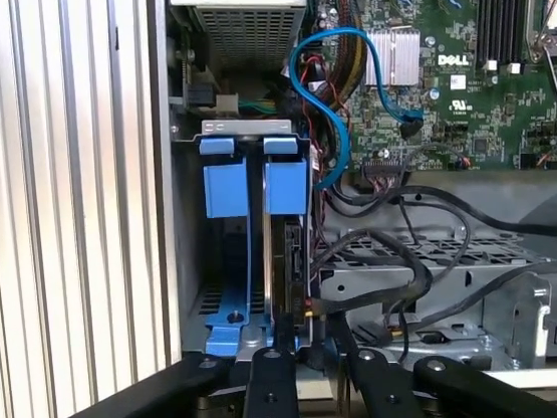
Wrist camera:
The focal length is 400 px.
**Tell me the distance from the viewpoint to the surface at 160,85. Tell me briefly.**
The distance between the lens and the surface at 160,85 is 18.1 centimetres.

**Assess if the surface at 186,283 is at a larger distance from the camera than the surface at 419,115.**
No.

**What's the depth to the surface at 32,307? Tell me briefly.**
Looking through the camera, the surface at 32,307 is about 35.3 centimetres away.

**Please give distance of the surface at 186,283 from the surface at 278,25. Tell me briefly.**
Going straight from the surface at 186,283 to the surface at 278,25 covers 15.6 centimetres.

